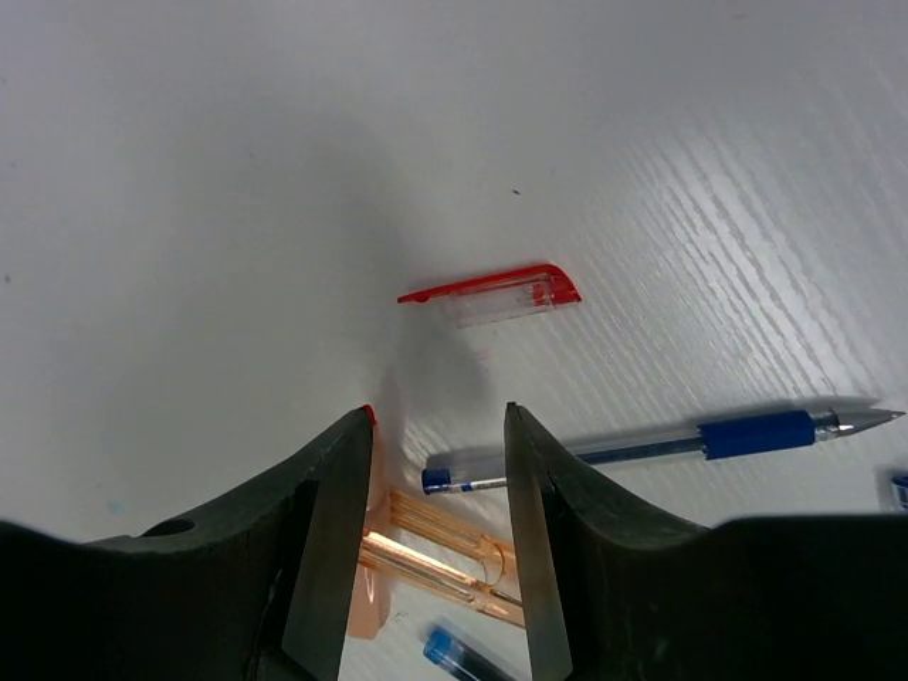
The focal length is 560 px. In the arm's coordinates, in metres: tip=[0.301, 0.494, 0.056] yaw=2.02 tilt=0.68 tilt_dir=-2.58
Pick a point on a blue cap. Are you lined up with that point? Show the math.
Blue cap: pixel (436, 478)
Spot straight below the gripper: (446, 394)
Offset right in the image ≈ -0.004 m
Offset up in the image ≈ -0.027 m
Image right, in the arm's axes = (cos(yaw), sin(yaw)) = (cos(2.02), sin(2.02)) = (-0.434, 0.901)
Image up, in the arm's axes = (-sin(yaw), cos(yaw)) = (-0.901, -0.434)
Move = offset right × image right + offset up × image up = -0.004 × (-0.434, 0.901) + (-0.027) × (-0.901, -0.434) = (0.026, 0.008) m
New position = tip + move = (0.301, 0.494) + (0.026, 0.008) = (0.327, 0.502) m
Length of the move = √(0.026² + 0.008²) = 0.027 m
Lined up (within 0.02 m)? 0.027 ≥ 0.02, so no
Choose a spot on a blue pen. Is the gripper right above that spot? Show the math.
Blue pen: pixel (792, 429)
Spot straight below the gripper: (446, 394)
Offset right in the image ≈ 0.098 m
Offset up in the image ≈ -0.007 m
Image right, in the arm's axes = (cos(yaw), sin(yaw)) = (cos(2.02), sin(2.02)) = (-0.434, 0.901)
Image up, in the arm's axes = (-sin(yaw), cos(yaw)) = (-0.901, -0.434)
Move = offset right × image right + offset up × image up = 0.098 × (-0.434, 0.901) + (-0.007) × (-0.901, -0.434) = (-0.036, 0.091) m
New position = tip + move = (0.301, 0.494) + (-0.036, 0.091) = (0.265, 0.585) m
Length of the move = √((-0.036)² + 0.091²) = 0.098 m
Lined up (within 0.02 m)? 0.098 ≥ 0.02, so no
